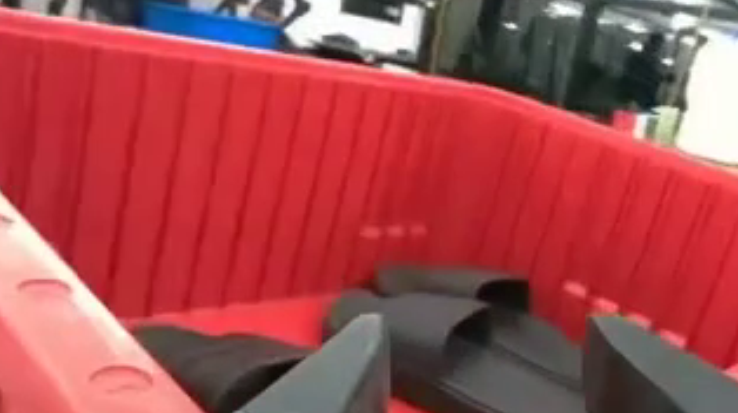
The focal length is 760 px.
Query: Judging by depth only, is the spot at column 318, row 411 nearer to the viewer than the spot at column 598, row 353? Reply YES or NO.
Result: YES.
Query: Depth check: which is nearer the camera, the spot at column 106, row 348 or the spot at column 346, row 374?
Result: The spot at column 346, row 374.
Query: Distance of the spot at column 325, row 383 from the lens (mm)?
Result: ~82 millimeters.
Query: how far is it the spot at column 346, row 374 to the spot at column 325, row 383
Report lengths in mm.
Result: ~4 millimeters.
Query: In three-dimensional space, how far apart are the spot at column 106, row 348 and the spot at column 598, row 353 (mm)?
Result: ~73 millimeters.
